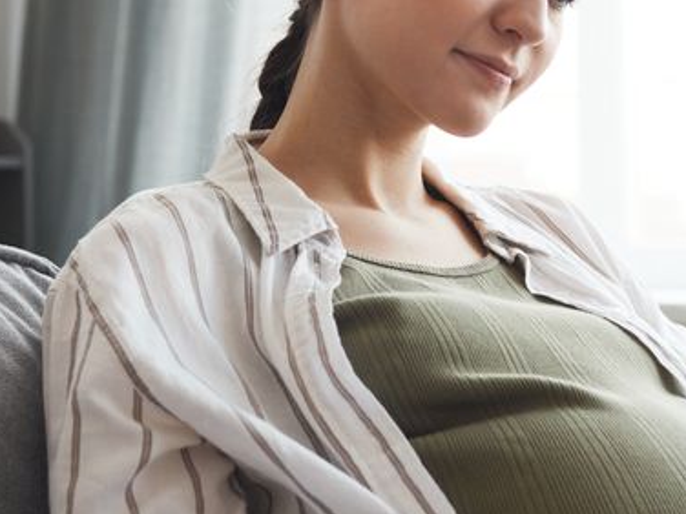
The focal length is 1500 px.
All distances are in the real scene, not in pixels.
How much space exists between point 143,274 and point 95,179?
8.15 ft

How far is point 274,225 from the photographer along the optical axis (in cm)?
102

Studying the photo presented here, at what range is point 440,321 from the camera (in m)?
0.97

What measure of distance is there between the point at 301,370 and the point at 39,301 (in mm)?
205

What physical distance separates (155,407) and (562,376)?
284 mm

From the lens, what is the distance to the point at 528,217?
1.27 meters

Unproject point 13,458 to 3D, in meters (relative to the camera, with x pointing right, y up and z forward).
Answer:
(-0.19, -0.12, 0.88)

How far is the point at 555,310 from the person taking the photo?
3.54 ft

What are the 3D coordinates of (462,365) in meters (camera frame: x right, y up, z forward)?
(0.08, -0.07, 0.94)

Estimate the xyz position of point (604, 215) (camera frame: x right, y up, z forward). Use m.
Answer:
(0.53, 0.08, 3.00)

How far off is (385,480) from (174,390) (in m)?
0.14

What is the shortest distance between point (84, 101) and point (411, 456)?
2613 mm

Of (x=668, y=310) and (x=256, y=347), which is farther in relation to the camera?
(x=668, y=310)

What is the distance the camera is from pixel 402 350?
0.94 m

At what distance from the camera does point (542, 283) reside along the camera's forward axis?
1130 mm

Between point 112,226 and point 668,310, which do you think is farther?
point 668,310

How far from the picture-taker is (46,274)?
105cm

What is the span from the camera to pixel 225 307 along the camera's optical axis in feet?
3.14

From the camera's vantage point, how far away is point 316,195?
1.13 meters

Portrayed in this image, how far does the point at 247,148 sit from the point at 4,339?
10.9 inches

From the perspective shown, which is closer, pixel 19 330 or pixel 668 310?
pixel 19 330
